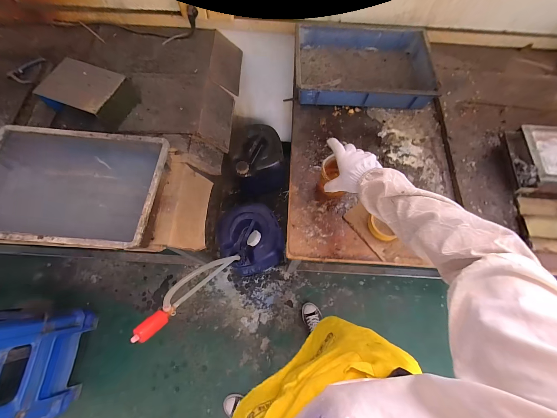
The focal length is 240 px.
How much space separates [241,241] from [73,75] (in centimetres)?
77.7

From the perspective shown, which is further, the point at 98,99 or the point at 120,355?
the point at 120,355

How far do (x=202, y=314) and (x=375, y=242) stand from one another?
40.49 inches

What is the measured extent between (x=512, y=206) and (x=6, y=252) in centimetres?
228.5

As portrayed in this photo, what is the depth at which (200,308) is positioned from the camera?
1.281 m

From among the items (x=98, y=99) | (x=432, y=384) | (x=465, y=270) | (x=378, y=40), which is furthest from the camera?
(x=378, y=40)

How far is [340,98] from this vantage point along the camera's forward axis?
0.748 metres

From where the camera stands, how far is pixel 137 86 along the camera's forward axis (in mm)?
797

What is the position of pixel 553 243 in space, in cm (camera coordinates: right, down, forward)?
(73.9, 9.3, 64.9)

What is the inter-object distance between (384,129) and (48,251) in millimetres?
1754

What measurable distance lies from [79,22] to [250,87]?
26.29 inches

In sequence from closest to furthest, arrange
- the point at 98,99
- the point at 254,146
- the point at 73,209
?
the point at 73,209, the point at 98,99, the point at 254,146

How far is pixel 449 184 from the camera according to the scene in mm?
711

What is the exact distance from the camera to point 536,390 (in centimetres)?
17.0

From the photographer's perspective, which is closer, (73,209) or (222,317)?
(73,209)

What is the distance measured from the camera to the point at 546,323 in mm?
199

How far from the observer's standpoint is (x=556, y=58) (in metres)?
0.974

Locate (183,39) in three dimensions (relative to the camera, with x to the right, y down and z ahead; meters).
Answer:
(-0.346, -0.614, 0.878)

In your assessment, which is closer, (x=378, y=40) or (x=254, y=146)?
(x=378, y=40)

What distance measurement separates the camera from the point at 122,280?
4.348ft

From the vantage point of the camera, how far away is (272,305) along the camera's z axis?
51.36 inches

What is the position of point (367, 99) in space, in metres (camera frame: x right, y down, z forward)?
(0.278, -0.343, 0.757)

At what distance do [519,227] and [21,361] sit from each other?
176.8 centimetres
